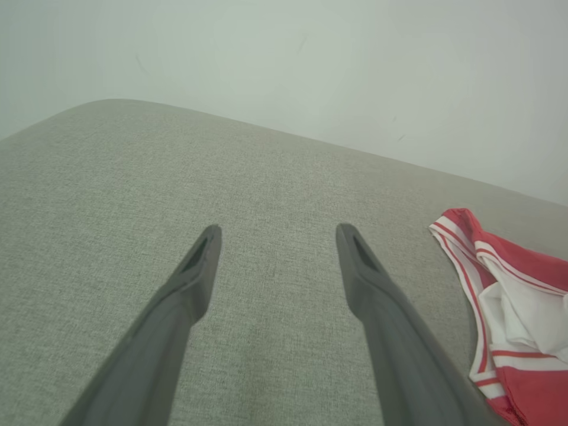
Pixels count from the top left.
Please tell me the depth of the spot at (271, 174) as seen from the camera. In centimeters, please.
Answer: 32.1 cm
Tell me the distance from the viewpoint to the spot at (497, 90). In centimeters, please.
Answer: 60.0 cm
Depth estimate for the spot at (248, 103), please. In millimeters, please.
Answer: 624 mm
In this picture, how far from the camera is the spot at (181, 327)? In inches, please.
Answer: 2.8 in
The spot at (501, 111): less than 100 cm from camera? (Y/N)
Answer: Y
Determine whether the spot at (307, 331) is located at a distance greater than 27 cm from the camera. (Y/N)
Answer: N
